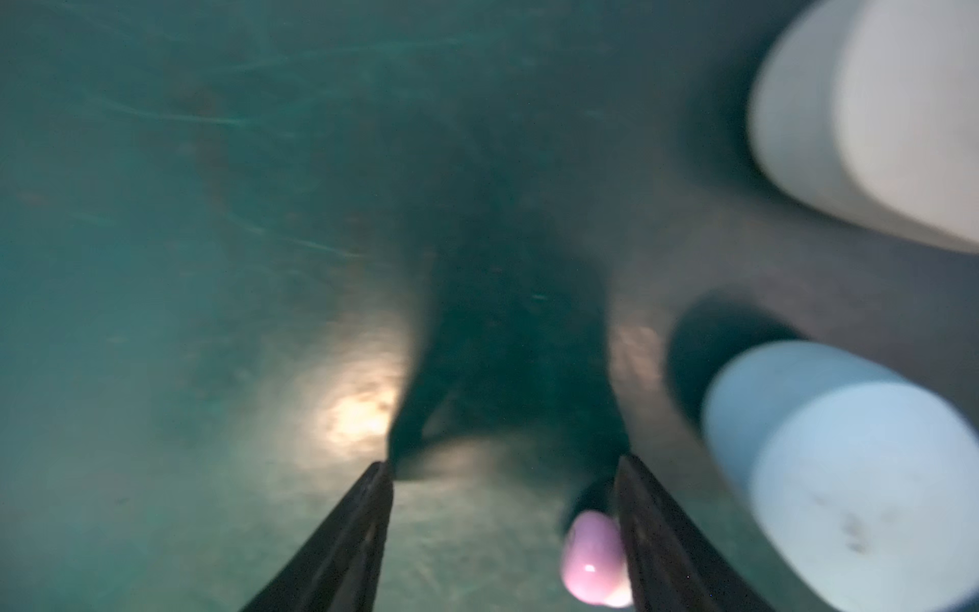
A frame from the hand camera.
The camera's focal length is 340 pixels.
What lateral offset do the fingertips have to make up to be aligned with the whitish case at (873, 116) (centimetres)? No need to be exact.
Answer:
Just about 6 cm right.
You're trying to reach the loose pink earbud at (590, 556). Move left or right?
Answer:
For the loose pink earbud at (590, 556), it's right.
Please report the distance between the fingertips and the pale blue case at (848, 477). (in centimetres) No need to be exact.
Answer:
The gap is 8 cm.
